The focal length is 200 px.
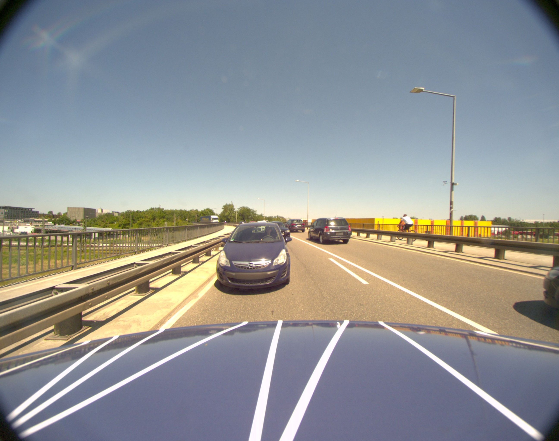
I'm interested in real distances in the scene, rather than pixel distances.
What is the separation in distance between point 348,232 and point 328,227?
3.73 feet

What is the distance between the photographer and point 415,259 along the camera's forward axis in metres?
7.63

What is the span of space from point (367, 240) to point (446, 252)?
5.28 meters

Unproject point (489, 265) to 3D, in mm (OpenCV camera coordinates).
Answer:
(6733, 1371, 6344)

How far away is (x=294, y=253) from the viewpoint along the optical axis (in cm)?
981

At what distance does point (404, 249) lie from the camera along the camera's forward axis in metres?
9.67

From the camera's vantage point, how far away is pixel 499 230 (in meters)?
8.64

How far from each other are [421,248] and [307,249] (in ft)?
18.8

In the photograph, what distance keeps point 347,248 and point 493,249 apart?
18.5 feet

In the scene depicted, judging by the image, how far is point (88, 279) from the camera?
500 cm

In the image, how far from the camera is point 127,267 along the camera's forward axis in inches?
243

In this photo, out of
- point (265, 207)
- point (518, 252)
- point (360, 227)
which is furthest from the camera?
point (265, 207)

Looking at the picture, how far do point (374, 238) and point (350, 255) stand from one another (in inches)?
308

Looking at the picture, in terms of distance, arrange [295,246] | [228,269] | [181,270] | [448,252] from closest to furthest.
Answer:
[228,269], [181,270], [448,252], [295,246]

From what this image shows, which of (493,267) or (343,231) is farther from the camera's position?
(343,231)

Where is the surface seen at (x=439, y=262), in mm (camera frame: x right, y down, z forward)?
(5810, 1450, 7161)

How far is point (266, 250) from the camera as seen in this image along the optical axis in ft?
15.3

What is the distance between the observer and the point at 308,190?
3656cm

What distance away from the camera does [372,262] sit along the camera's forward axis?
740cm

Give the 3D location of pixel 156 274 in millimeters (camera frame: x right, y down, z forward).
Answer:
(-2337, 976, 3699)

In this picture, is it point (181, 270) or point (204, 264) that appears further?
point (204, 264)

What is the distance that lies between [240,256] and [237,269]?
419 mm
